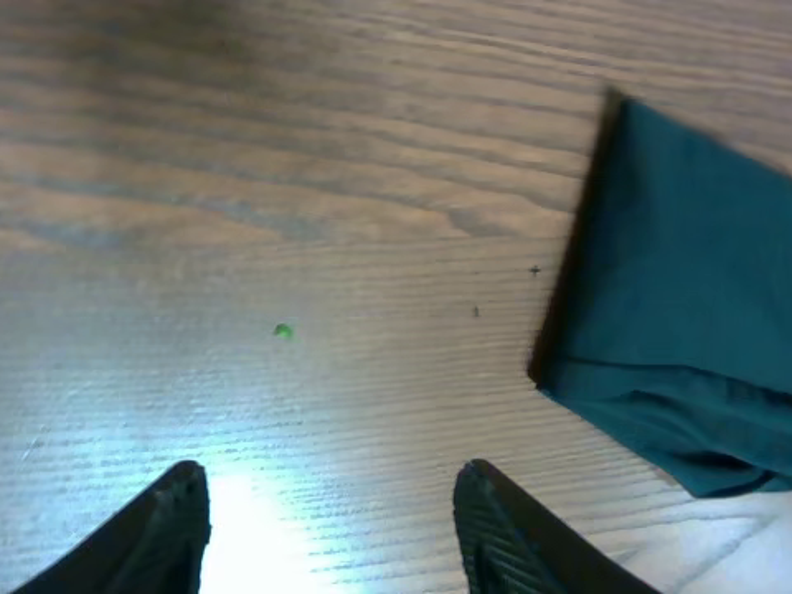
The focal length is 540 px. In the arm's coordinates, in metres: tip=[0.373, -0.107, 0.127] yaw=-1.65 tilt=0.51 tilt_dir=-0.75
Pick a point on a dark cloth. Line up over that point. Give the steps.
Dark cloth: at (702, 355)
Going straight down, the gripper lands at: (226, 356)
Offset right in the image ≈ 0.252 m
Offset up in the image ≈ -0.008 m
Image right, in the arm's axes = (cos(yaw), sin(yaw)) = (cos(-1.65), sin(-1.65)) = (-0.079, -0.997)
Image up, in the arm's axes = (-sin(yaw), cos(yaw)) = (0.997, -0.079)
Move = offset right × image right + offset up × image up = 0.252 × (-0.079, -0.997) + (-0.008) × (0.997, -0.079) = (-0.028, -0.251) m
Goal = tip + move = (0.373, -0.107) + (-0.028, -0.251) = (0.345, -0.358) m
Length of the move = √((-0.028)² + (-0.251)²) = 0.253 m
Lined up before moving (within 0.02 m)? 0.253 ≥ 0.02, so no
